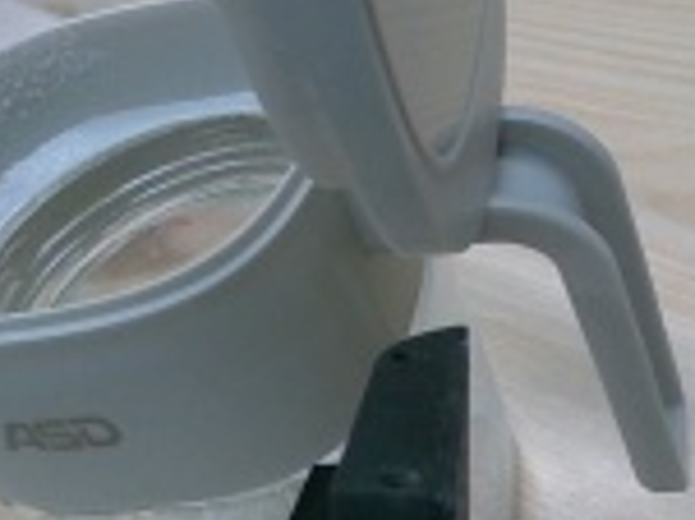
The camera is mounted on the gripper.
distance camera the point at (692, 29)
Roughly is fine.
It's about 31 centimeters away.

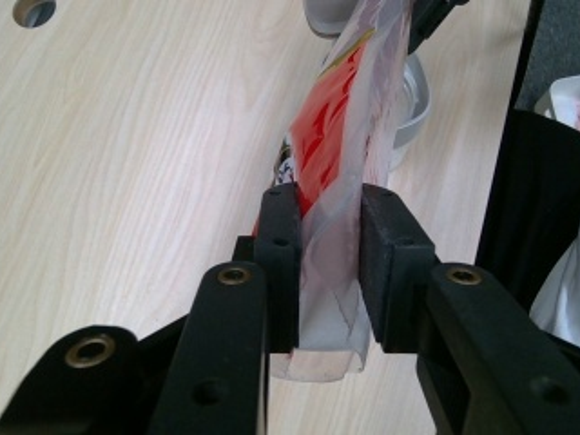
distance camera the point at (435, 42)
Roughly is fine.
It's about 39 centimeters away.

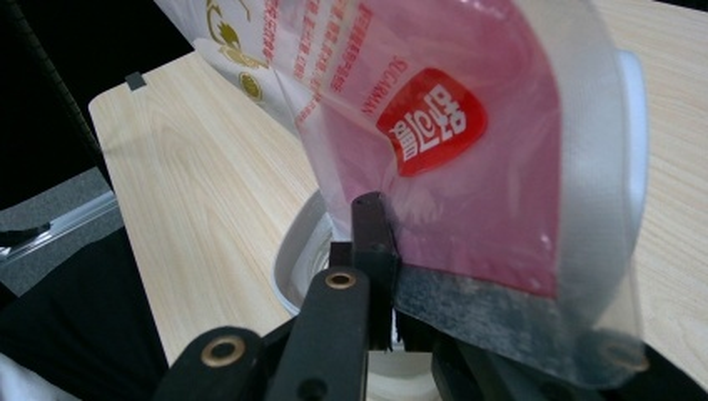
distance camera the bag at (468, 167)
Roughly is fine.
It's about 7 centimeters away.

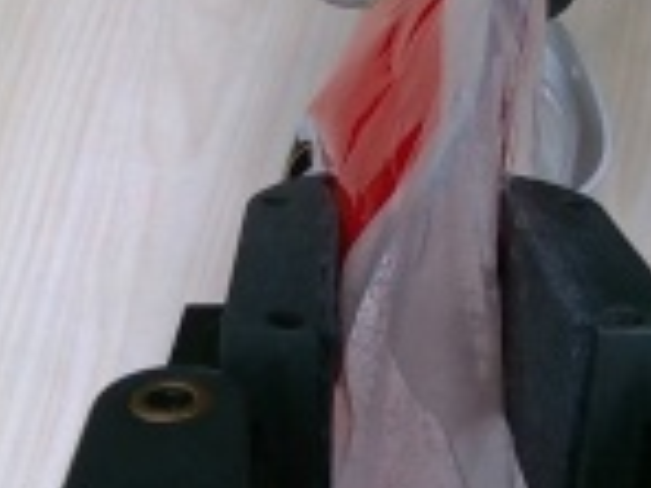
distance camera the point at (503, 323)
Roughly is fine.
It's about 11 centimeters away.

